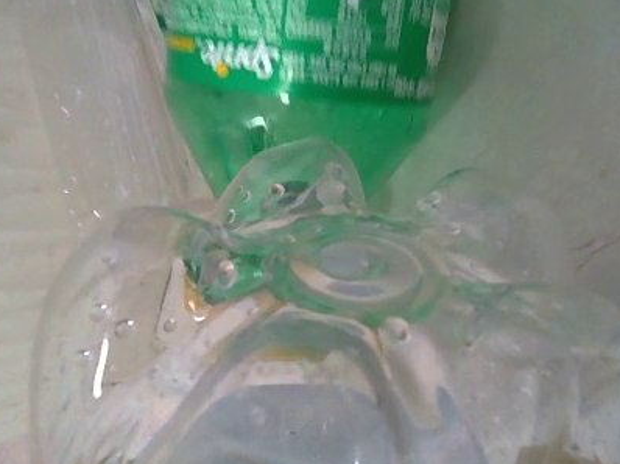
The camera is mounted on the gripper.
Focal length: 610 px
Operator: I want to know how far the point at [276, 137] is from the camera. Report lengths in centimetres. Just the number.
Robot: 12.0
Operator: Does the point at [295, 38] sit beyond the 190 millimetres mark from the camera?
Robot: No
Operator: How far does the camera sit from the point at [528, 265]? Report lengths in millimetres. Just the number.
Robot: 133
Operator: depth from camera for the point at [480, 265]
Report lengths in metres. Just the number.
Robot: 0.134
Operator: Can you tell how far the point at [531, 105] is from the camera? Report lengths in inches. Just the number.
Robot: 5.4
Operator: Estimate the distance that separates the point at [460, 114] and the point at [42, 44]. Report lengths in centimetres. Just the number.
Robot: 13.2
